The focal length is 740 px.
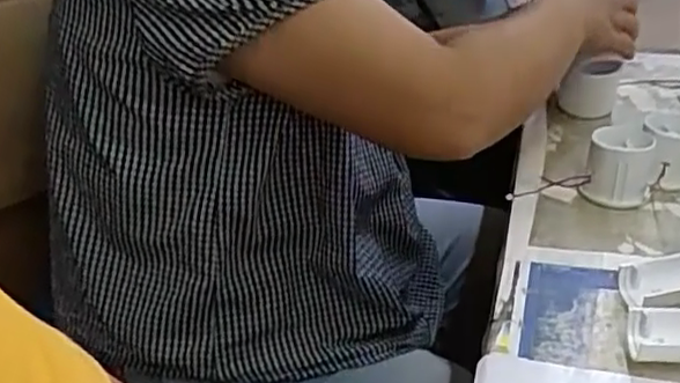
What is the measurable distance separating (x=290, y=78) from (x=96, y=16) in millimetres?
155

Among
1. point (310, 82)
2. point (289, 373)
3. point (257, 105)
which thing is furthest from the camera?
point (289, 373)

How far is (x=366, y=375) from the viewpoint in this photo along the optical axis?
671 mm

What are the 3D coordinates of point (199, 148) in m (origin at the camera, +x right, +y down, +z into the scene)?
(-0.110, -0.033, 0.604)

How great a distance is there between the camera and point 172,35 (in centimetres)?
54.3

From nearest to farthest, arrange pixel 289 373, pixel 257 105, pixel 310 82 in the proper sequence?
pixel 310 82
pixel 257 105
pixel 289 373

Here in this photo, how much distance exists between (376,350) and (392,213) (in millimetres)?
146

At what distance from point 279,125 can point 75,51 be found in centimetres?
16.4

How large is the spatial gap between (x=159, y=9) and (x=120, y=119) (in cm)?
10.7

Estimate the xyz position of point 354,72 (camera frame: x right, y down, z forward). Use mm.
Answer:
(10, -81, 509)

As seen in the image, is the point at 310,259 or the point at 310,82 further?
the point at 310,259

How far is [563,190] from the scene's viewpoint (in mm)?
599

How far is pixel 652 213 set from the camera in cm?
57.9

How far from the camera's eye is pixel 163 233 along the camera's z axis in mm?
635

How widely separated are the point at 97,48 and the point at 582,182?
0.392 metres

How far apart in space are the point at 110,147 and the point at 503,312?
341 millimetres

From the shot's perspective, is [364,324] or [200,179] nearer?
[200,179]

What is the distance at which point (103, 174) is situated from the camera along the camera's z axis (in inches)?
24.86

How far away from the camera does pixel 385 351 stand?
0.685 metres

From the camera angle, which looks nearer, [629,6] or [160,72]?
[160,72]

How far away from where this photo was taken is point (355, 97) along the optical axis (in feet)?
1.719

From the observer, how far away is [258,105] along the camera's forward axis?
599mm

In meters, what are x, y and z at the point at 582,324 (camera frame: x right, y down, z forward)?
(0.156, 0.086, 0.461)
